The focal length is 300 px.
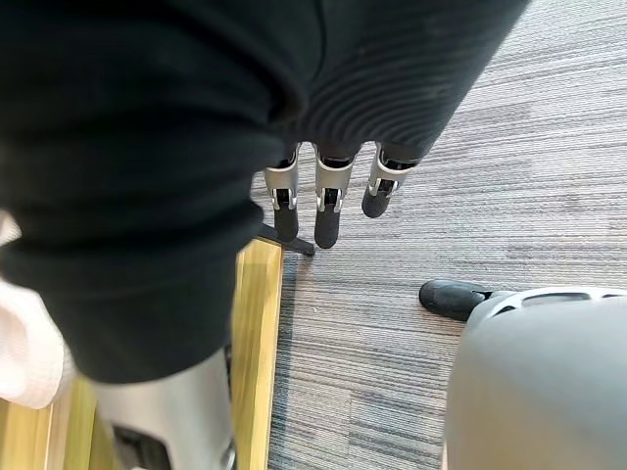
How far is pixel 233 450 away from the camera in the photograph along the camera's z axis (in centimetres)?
7.6

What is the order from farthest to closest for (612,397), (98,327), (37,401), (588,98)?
1. (588,98)
2. (37,401)
3. (612,397)
4. (98,327)

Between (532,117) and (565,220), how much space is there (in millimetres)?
182

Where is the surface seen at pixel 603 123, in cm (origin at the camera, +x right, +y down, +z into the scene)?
(46.6, -19.3, 45.0)

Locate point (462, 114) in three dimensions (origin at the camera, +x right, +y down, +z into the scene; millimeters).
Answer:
(290, -246, 543)

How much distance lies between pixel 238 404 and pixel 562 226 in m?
0.632

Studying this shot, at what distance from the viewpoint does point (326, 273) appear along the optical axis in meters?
0.624

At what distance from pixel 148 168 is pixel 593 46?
2.380 ft

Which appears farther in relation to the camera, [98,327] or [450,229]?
[450,229]

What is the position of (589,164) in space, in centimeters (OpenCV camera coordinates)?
(44.2, -12.8, 45.3)

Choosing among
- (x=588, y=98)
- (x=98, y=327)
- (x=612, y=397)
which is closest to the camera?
(x=98, y=327)

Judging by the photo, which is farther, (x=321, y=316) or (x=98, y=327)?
(x=321, y=316)

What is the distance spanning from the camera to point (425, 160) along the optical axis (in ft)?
1.845

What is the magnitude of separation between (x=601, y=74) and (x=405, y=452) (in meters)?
0.709

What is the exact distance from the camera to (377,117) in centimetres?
7.0

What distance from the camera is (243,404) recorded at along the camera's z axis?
21.77 inches

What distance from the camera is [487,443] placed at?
10.7 cm

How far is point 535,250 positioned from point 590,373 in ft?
1.546

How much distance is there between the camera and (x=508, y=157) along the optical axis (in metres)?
0.503

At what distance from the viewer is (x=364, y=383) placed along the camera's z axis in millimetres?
563

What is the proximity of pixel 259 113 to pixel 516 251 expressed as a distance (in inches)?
22.03

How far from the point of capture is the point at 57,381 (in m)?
0.210

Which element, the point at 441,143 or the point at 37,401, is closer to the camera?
the point at 37,401
